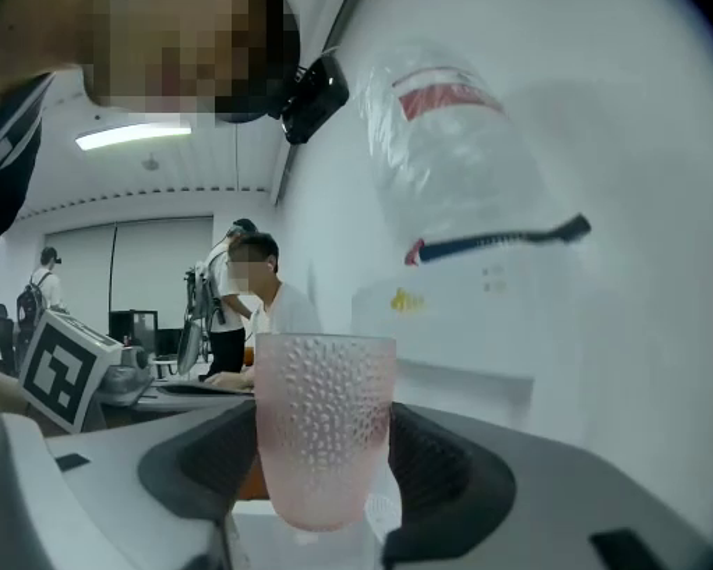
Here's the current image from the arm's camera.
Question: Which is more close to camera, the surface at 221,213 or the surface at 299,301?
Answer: The surface at 299,301

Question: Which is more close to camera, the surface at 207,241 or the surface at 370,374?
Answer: The surface at 370,374

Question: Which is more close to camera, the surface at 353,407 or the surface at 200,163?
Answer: The surface at 353,407

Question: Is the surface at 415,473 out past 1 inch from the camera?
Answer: Yes

